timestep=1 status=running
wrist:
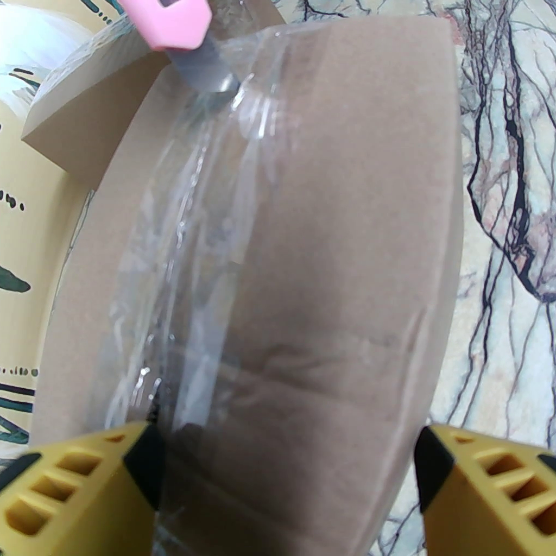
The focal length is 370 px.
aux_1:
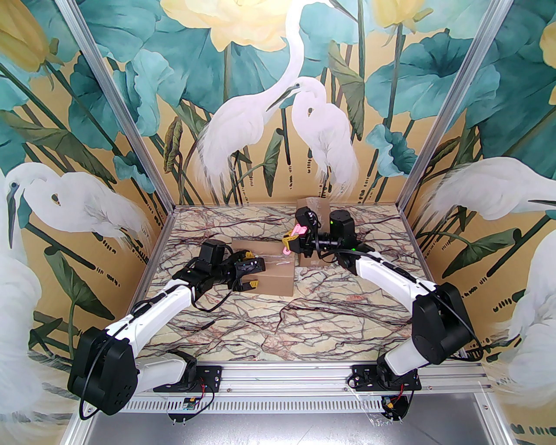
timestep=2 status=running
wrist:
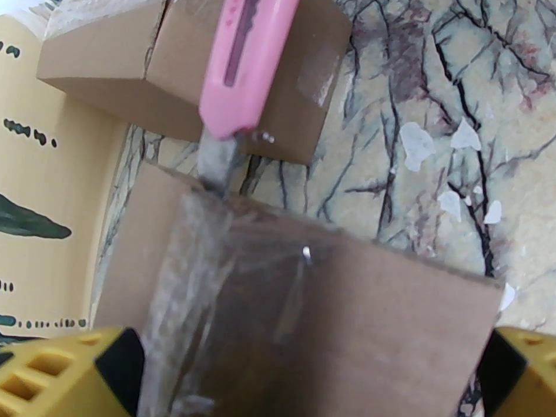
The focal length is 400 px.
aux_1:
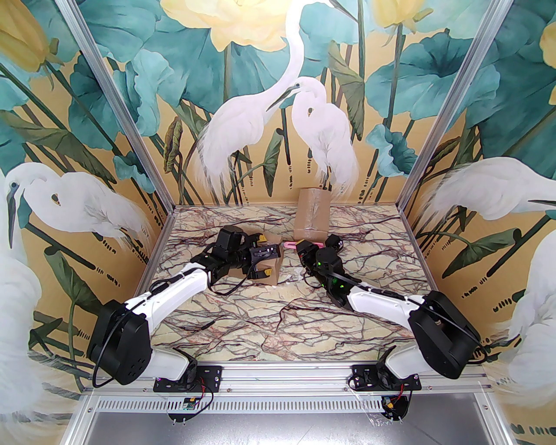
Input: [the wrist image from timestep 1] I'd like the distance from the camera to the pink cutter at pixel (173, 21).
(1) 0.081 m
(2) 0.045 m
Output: (1)
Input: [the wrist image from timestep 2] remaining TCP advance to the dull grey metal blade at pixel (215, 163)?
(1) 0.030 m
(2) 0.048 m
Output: (2)
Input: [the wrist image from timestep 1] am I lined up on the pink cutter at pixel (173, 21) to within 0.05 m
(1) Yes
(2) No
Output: (2)
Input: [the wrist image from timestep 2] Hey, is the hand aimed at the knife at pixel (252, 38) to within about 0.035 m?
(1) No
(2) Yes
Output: (1)
